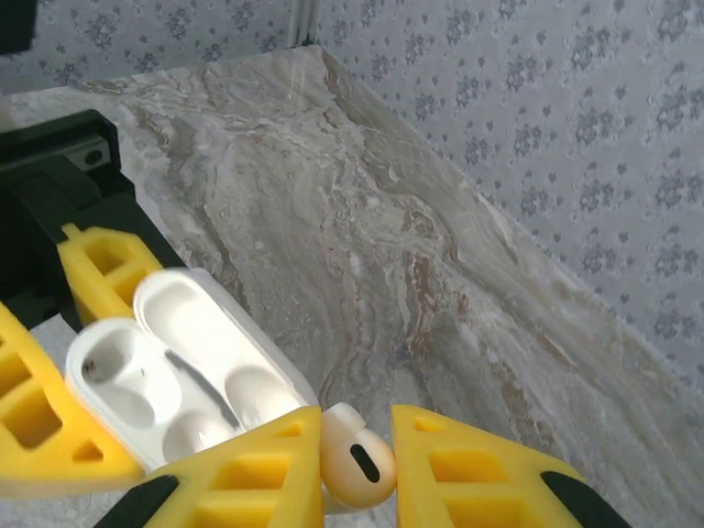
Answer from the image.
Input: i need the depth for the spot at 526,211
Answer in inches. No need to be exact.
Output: 25 inches
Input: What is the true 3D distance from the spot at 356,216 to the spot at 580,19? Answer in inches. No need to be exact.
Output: 13 inches
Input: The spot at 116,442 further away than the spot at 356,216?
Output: no
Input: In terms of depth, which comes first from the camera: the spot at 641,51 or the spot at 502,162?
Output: the spot at 641,51
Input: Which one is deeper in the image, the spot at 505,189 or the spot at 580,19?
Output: the spot at 505,189
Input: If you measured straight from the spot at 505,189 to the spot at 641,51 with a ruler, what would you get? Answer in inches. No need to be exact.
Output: 9 inches
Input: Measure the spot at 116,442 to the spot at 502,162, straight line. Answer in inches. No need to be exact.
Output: 24 inches
